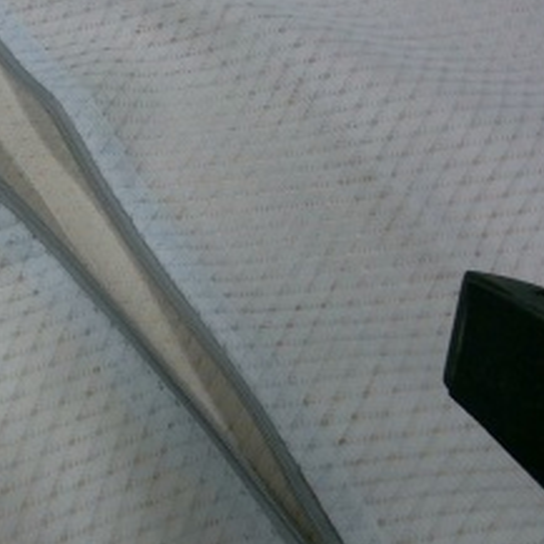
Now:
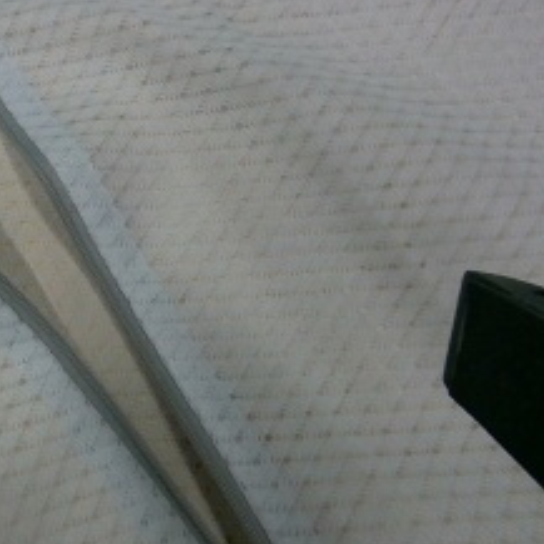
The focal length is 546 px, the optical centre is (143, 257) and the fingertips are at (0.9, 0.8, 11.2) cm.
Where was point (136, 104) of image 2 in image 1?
[131, 49]
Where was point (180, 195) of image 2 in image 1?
[174, 127]
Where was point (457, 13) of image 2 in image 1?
out of view
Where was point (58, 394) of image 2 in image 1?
[70, 301]
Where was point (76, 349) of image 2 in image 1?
[85, 263]
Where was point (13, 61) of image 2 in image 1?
[19, 16]
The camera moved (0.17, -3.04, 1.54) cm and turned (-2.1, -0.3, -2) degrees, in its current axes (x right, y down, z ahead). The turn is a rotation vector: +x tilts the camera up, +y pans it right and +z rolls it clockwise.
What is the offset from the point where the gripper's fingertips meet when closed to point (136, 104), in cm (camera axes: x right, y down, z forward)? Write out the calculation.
Same point in image 1: (131, 49)
Lens distortion: small
Without the rotation = (131, 49) rotated by (2.1, 0.3, 2) degrees = (141, 26)
Parallax in y = 26 - 104 = -78 px
Pixels from centre = 26 - 257 = -231 px
Depth = (focal length × move down - pixels from centre × move ahead) / parallax = (546 × (-3.04) - (-231) × 1.54) / (-78) = (-1659.84 - (-355.74)) / (-78) = -1304.1 / (-78) = 16.7 cm
Right of the camera = (x - centre x) × depth / focal length = (136 - 143) × 16.7 / 546 = -0.2 cm
Down from the camera = (y - centre y) × depth / focal length = (104 - 257) × 16.7 / 546 = -4.7 cm
Offset = (right, down, depth) - fingertips = (-0.2, -4.7, 16.7) - (0.9, 0.8, 11.2) = (-1.1, -5.5, 5.5) cm
Between the fingers? no
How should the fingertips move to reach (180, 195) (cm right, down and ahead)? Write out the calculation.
Same point in image 1: (174, 127)
Lens distortion: small
Without the rotation = (174, 127) rotated by (2.1, 0.3, 2) degrees = (182, 107)
Parallax in y = 107 - 195 = -88 px
Pixels from centre = 107 - 257 = -150 px
Depth = (focal length × move down - pixels from centre × move ahead) / parallax = (546 × (-3.04) - (-150) × 1.54) / (-88) = (-1659.84 - (-231)) / (-88) = -1428.84 / (-88) = 16.2 cm
Right of the camera = (x - centre x) × depth / focal length = (180 - 143) × 16.2 / 546 = 1.1 cm
Down from the camera = (y - centre y) × depth / focal length = (195 - 257) × 16.2 / 546 = -1.8 cm
Offset = (right, down, depth) - fingertips = (1.1, -1.8, 16.2) - (0.9, 0.8, 11.2) = (0.2, -2.6, 5.0) cm
Between the fingers? no
